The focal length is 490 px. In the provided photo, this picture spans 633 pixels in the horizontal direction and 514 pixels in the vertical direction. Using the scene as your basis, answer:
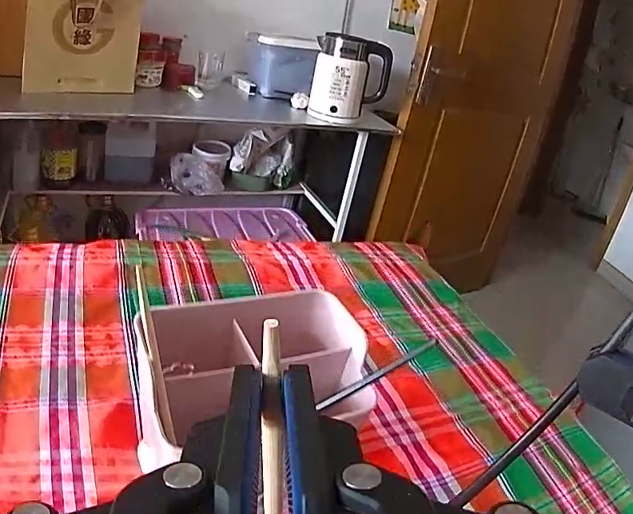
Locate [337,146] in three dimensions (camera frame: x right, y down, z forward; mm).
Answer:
(70, -350, 1542)

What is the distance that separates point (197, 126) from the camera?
159.1 centimetres

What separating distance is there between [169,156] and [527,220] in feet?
8.24

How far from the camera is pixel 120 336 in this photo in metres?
0.46

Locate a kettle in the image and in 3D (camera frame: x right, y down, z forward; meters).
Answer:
(349, 77), at (0.092, -0.471, 1.231)

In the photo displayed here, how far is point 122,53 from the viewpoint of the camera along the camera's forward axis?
3.709 ft

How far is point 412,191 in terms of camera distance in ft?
5.16

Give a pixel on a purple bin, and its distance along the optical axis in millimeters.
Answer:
(217, 225), 1483 millimeters

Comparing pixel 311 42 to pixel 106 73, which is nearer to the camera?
pixel 106 73

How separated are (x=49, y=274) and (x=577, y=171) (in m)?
3.81

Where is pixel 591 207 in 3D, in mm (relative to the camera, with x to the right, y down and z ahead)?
(2310, -403, 3635)

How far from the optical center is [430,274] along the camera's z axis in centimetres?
71.5

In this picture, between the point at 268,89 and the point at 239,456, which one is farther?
the point at 268,89

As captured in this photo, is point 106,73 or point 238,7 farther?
point 238,7

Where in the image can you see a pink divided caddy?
[201,340]

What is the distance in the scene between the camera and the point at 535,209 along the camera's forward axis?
331.8cm

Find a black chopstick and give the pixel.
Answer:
(377, 376)

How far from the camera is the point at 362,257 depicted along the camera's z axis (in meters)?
0.71

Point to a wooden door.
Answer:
(489,29)

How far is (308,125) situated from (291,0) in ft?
1.89

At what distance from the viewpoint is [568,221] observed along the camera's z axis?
11.243ft

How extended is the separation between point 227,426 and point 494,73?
5.421ft

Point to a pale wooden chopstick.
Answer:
(271,460)
